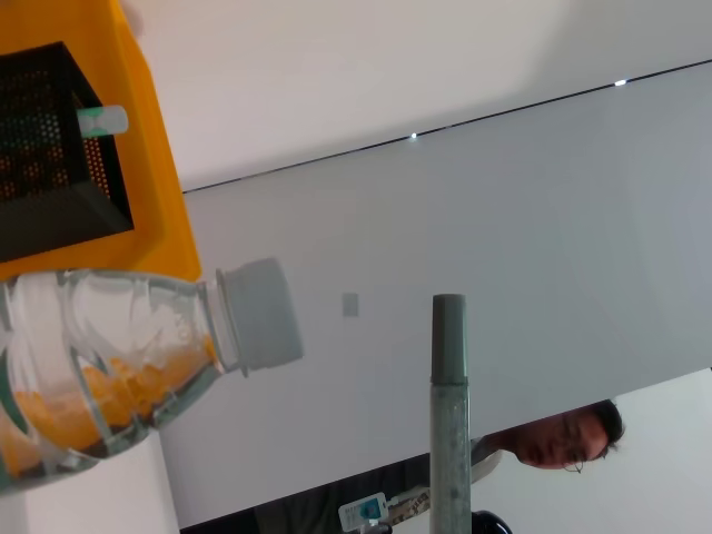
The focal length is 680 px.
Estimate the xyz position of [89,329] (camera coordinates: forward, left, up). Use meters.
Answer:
(0.174, 0.066, -0.015)

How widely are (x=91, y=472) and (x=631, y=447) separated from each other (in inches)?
105.46

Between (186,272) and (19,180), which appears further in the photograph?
(186,272)

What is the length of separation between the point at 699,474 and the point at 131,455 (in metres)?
2.786

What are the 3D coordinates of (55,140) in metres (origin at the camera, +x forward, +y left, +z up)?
(0.306, 0.131, 0.058)

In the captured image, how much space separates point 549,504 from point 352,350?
2.112 m

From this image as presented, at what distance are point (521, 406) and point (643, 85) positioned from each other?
1.609ft

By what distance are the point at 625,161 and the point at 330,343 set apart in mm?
479

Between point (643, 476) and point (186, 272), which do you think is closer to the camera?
point (186, 272)

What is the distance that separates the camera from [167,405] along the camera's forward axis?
18.7cm

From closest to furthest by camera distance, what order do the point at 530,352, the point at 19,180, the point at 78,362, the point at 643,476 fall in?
the point at 78,362
the point at 19,180
the point at 530,352
the point at 643,476

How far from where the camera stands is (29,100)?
1.020ft

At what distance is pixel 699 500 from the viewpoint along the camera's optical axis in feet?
9.077

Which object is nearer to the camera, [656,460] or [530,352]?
[530,352]

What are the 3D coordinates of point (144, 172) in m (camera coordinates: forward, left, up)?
(0.409, 0.122, 0.058)

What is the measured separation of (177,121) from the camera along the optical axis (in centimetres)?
71.7

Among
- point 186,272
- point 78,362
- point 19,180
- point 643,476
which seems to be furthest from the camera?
point 643,476

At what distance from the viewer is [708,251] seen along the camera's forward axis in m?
0.923

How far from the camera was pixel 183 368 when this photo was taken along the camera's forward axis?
185 millimetres

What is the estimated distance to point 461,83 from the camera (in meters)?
0.824

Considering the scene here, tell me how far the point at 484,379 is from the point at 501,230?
201mm

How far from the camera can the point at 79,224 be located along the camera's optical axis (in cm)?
34.0

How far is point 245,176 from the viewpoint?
89.7 cm
